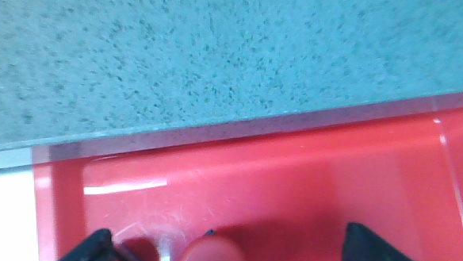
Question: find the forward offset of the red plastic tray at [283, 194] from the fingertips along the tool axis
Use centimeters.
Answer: Something like 16.8 cm.

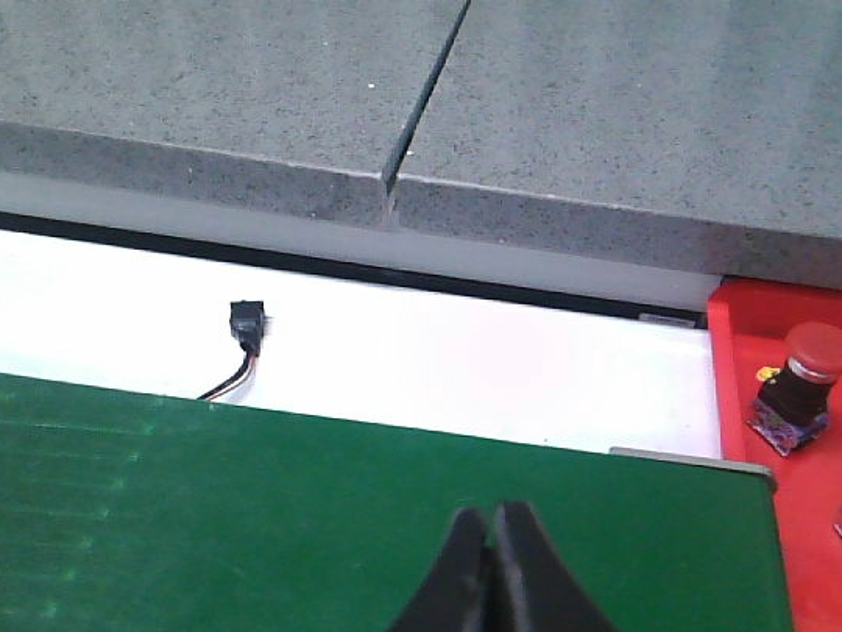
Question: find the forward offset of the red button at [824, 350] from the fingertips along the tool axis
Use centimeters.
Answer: Something like 28.9 cm.

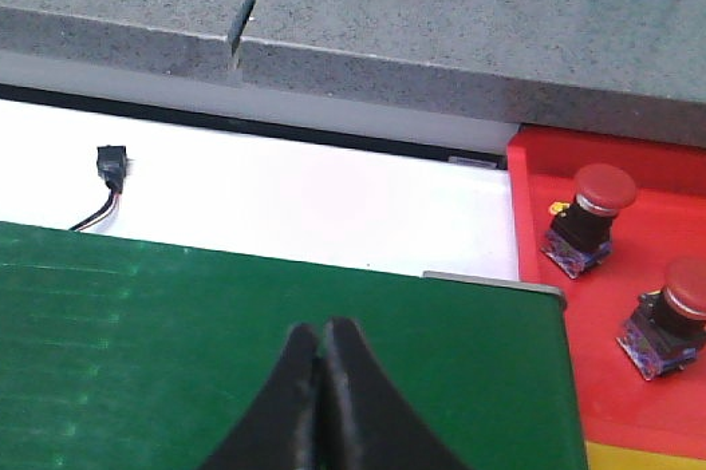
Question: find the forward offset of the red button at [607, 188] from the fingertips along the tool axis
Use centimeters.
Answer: Something like 28.7 cm.

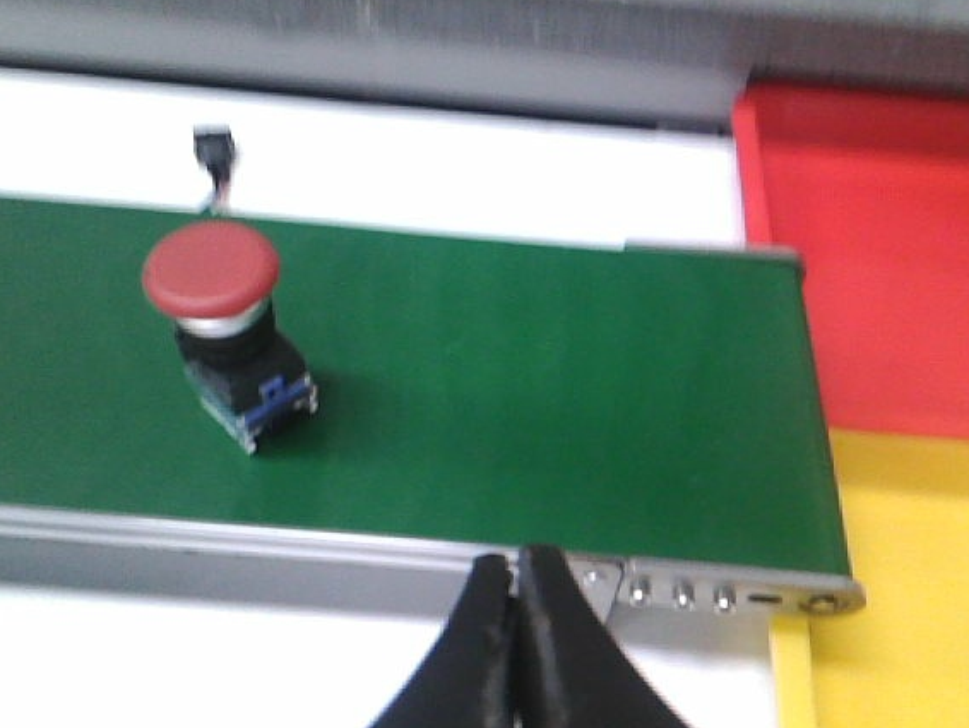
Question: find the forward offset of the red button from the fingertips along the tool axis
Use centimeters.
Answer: Something like 14.6 cm.

